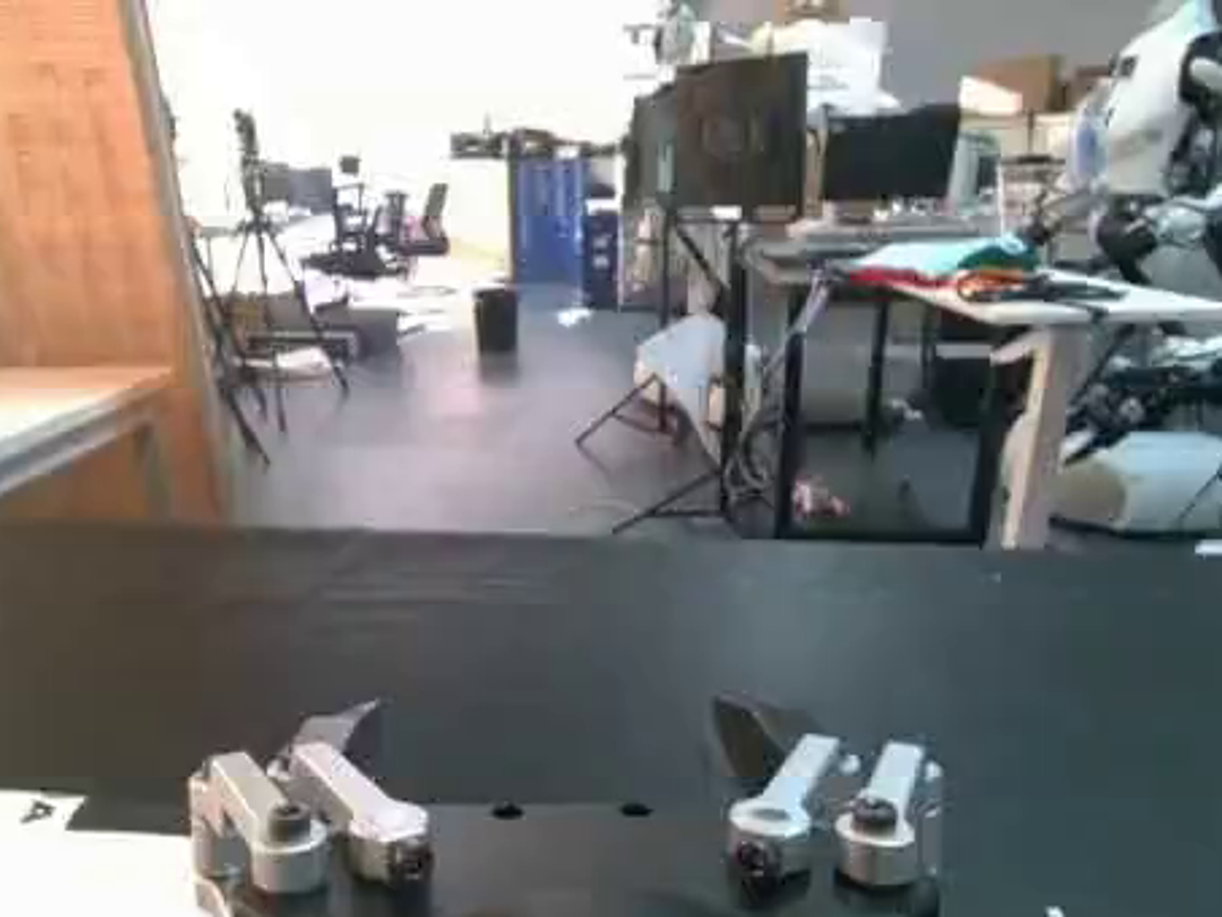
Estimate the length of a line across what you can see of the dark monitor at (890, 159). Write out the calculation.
Actual size ≈ 36.3 cm
Opposite edges: (890, 114), (890, 198)
Apparent size = 198 − 114 = 84 px
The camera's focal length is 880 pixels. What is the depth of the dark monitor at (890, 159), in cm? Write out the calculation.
Distance = focal length × actual size / apparent size = 880 × 36.3 / 84 = 380.3 cm
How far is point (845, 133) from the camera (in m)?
3.945
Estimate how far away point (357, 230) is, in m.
6.146
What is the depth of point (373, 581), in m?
0.567
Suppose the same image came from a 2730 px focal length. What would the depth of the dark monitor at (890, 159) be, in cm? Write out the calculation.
Distance = focal length × actual size / apparent size = 2730 × 36.3 / 84 = 1179.7 cm
